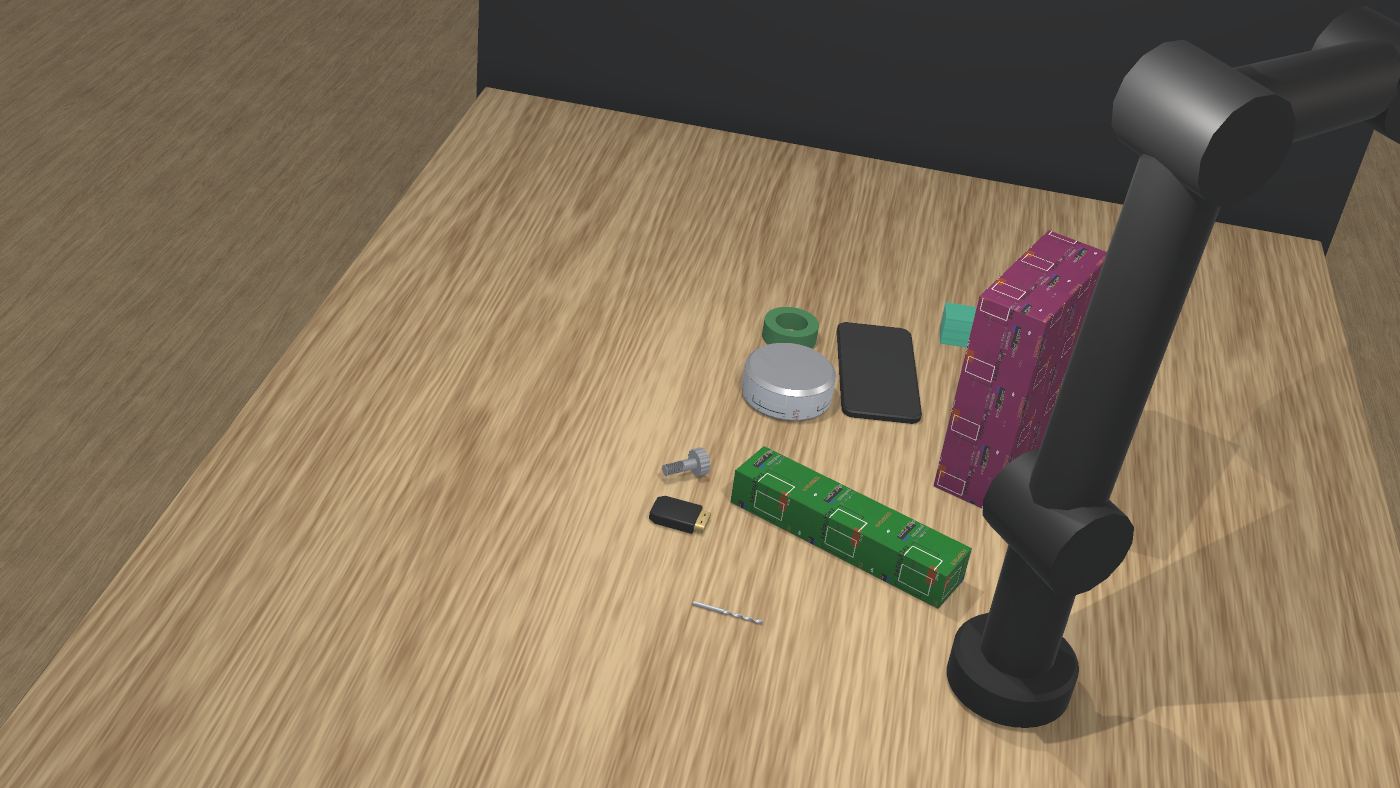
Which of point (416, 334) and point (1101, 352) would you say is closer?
point (1101, 352)

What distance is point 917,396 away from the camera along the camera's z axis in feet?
4.984

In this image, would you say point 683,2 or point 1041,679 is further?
point 683,2

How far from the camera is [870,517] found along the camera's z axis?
1.319 metres

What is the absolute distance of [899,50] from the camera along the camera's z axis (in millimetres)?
1854

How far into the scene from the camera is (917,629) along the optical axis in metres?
1.269

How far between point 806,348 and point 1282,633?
48.8cm

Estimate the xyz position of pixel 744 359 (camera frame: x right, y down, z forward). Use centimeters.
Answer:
(4.3, -3.3, 155.4)

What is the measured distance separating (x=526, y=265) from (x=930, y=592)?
1.934 feet

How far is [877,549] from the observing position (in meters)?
1.299

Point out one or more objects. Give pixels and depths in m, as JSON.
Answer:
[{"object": "block", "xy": [956, 324], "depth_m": 1.599}, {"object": "can", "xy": [788, 381], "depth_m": 1.469}]

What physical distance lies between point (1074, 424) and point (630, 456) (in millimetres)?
463

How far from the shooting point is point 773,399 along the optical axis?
4.803 ft

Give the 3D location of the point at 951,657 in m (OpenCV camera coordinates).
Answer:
(0.189, 0.198, 1.215)

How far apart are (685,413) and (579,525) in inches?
7.48

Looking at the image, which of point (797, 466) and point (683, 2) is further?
point (683, 2)

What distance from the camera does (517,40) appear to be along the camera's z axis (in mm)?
1940

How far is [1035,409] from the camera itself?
4.509 ft
